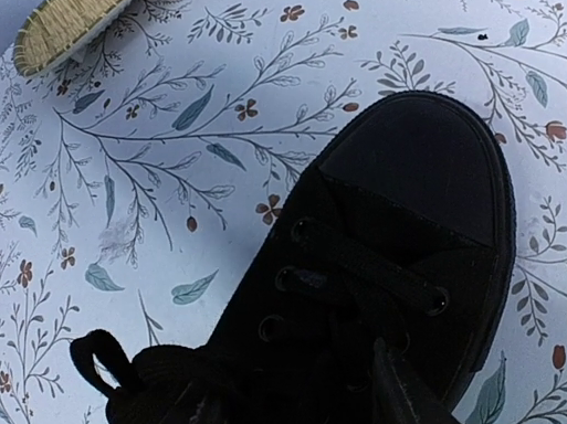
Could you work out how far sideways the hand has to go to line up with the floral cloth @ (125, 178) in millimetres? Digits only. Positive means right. -104
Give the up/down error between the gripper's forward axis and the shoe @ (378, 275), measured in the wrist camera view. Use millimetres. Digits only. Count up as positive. 17
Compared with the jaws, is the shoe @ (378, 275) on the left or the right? right
